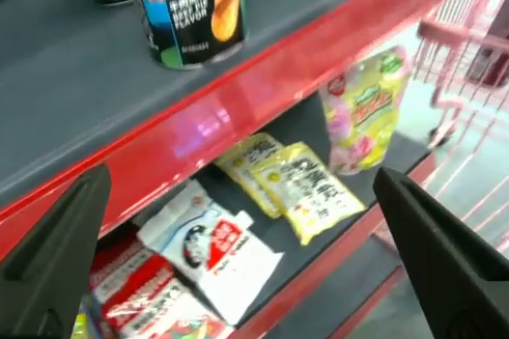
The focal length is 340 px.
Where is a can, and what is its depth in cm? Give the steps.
Location: (195, 30)
Edges: (145, 34), (245, 34)
Span in pixels = 245 - 145 = 100 px
Physical span ~ 5.8 cm
Distance from the camera = focal length * physical span / span in pixels = 340 * 5.8 / 100 = 19.7 cm
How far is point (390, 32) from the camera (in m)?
0.253
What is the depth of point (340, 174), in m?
0.662
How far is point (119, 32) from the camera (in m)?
0.253
